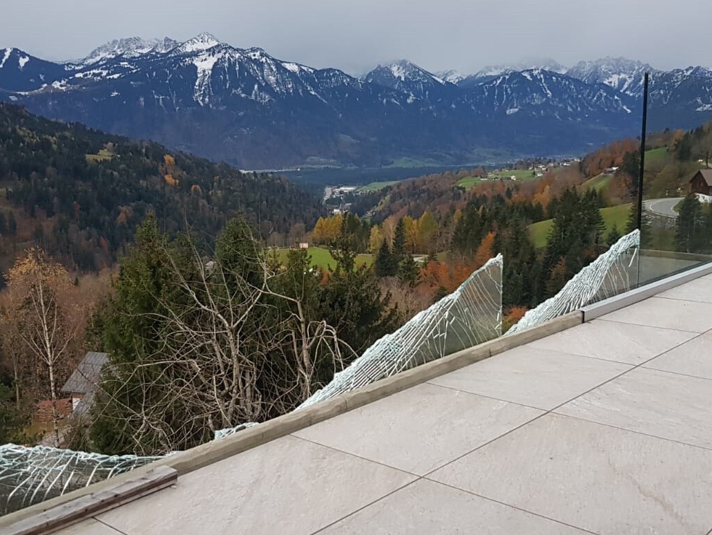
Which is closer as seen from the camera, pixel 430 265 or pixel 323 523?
pixel 323 523

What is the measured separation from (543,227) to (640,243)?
164 ft

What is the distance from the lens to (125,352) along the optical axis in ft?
62.5

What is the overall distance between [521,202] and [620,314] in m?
58.8

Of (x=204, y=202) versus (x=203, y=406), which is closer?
(x=203, y=406)

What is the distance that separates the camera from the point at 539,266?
157 feet

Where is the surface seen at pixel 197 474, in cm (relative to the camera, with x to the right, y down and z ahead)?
(-68, 88, 337)

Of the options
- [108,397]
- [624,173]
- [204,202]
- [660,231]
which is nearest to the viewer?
[660,231]

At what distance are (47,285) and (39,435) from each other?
12562mm

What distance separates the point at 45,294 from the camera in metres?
42.2

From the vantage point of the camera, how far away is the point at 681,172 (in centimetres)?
763

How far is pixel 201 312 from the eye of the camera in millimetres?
15225

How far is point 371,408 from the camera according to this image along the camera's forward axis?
4.25 meters

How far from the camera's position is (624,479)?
10.8ft

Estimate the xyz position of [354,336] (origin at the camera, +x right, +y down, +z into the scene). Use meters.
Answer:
(-0.04, 1.95, 22.23)

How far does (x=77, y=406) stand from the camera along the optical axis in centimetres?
3031

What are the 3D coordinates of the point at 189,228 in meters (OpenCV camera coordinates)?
(-2.81, -0.66, 13.26)

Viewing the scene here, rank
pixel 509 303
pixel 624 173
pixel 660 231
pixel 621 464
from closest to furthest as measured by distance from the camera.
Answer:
pixel 621 464, pixel 660 231, pixel 624 173, pixel 509 303

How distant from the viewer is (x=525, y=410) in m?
4.17

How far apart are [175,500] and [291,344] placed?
1260 centimetres

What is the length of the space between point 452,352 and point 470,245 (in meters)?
54.0

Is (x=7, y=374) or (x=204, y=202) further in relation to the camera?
(x=204, y=202)

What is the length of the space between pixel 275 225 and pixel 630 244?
1569 centimetres
